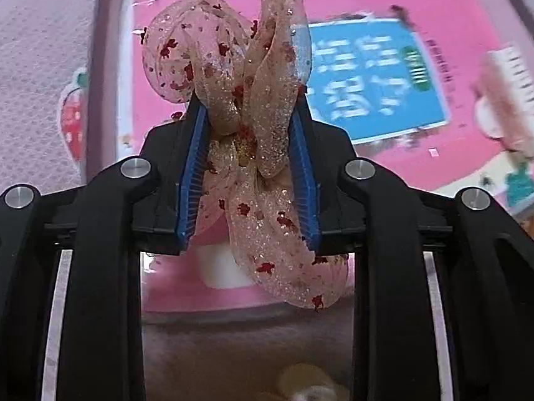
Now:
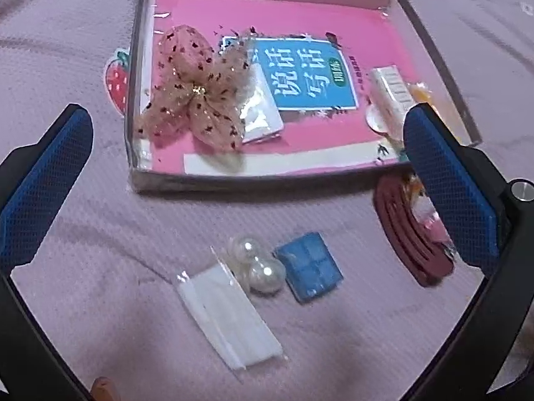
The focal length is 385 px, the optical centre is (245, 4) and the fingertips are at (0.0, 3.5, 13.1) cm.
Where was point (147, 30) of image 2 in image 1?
[123, 29]
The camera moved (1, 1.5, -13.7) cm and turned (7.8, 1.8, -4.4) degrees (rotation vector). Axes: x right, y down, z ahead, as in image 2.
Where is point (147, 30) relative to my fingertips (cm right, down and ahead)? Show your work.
Match in image 1: (123, 29)
Lens distortion: small
Without the rotation = (123, 29) rotated by (-7.8, -1.8, 4.4) degrees = (104, 73)
Disparity in x = 104 - 147 = -43 px
Pixels from centre = 104 - 245 = -141 px
Depth = (focal length × move right - pixels from centre × move ahead) / disparity = (385 × 1 - (-141) × (-13.7)) / (-43) = (385 - 1931.7) / (-43) = -1546.7 / (-43) = 36.0 cm
Right of the camera ≈ -9.5 cm
Down from the camera ≈ 2.5 cm
From the fingertips = (right, down, depth) - fingertips = (-9.5, 2.5, 36.0) - (0.0, 3.5, 13.1) = (-9.5, -1.0, 22.9) cm
Would closing now pinch that exact spot? no
